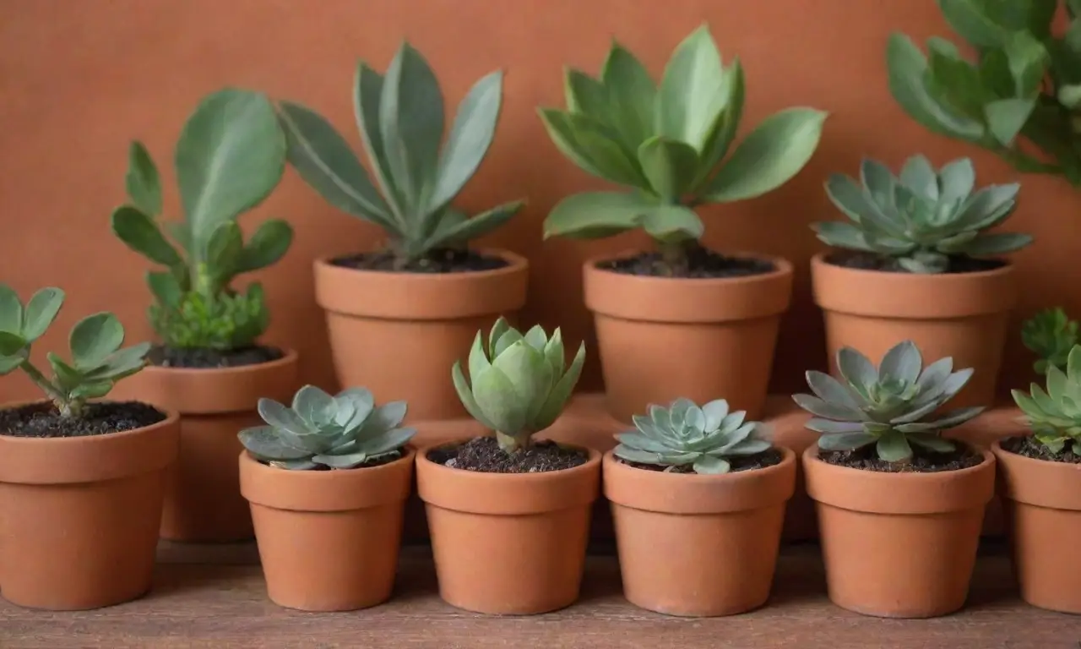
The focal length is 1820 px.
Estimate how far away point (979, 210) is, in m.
0.922
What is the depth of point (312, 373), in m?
1.030
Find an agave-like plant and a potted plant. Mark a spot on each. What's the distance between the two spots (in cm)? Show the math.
Agave-like plant: pixel (402, 155), depth ≈ 95.0 cm
Potted plant: pixel (209, 303), depth ≈ 95.4 cm
Difference across the image ≈ 12.7 cm
Depth difference = 95.4 - 95.0 = 0.4 cm
Total distance = sqrt(difference across the image^2 + depth difference^2) = sqrt(12.7^2 + 0.4^2) = 12.7 cm
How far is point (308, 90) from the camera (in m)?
1.002
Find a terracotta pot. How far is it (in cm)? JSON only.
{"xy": [414, 328], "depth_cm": 93.8}
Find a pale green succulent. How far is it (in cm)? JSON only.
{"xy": [921, 215], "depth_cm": 91.9}
